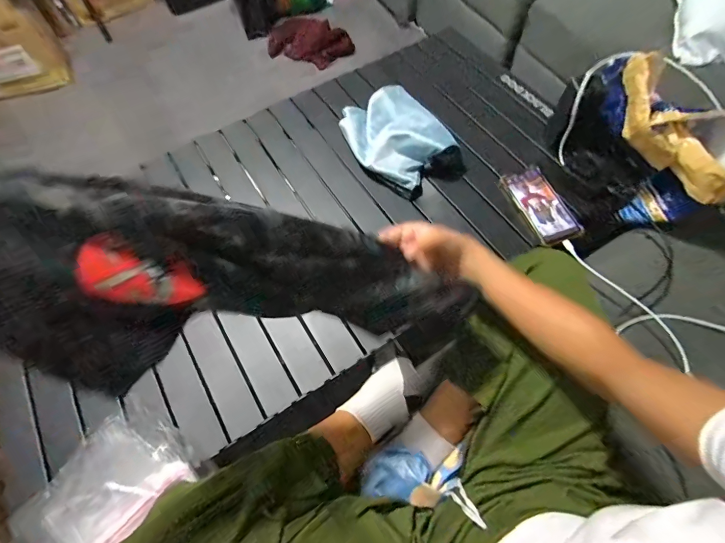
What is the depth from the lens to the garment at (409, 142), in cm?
74.2
